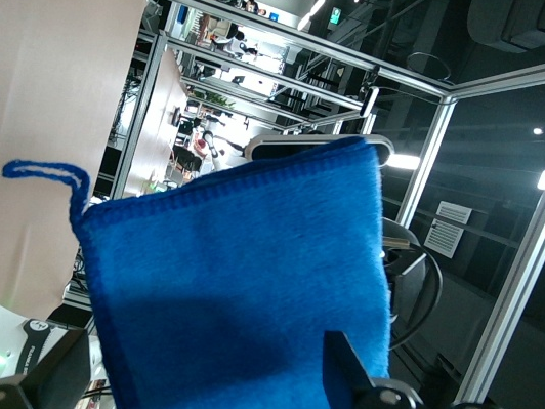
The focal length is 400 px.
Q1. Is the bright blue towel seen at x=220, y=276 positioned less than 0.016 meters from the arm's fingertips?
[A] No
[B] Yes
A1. A

